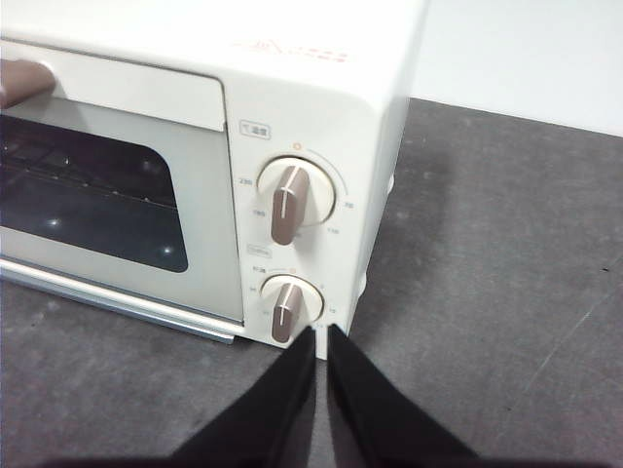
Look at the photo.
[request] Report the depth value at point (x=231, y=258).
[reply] Estimated at 0.242 meters.
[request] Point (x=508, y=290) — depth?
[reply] About 0.366 meters from the camera.
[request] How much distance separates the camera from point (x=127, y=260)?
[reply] Somewhere near 0.273 meters.
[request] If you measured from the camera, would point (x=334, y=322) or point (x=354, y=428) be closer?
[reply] It's point (x=354, y=428).
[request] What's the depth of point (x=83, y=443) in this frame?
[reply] It's roughly 0.254 meters from the lens.
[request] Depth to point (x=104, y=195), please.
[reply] Roughly 0.244 meters from the viewpoint.
